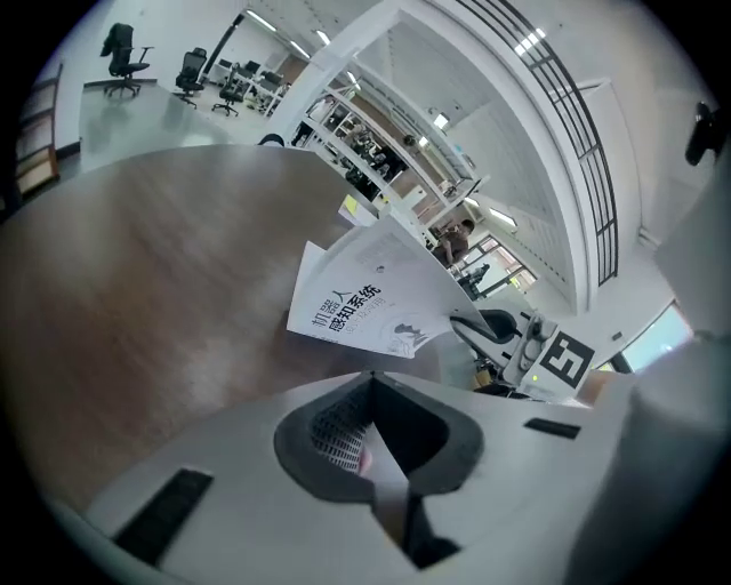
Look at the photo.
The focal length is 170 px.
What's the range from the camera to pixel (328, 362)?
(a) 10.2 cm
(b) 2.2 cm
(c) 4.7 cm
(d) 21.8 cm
(d)
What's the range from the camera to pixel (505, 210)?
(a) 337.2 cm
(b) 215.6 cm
(a)
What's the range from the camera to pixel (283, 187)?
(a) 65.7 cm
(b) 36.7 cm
(b)
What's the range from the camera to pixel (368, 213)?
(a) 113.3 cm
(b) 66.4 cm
(b)
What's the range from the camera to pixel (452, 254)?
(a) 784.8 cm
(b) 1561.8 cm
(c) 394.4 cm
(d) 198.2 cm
(d)
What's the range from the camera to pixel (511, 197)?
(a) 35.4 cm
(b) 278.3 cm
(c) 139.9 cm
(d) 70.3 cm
(b)
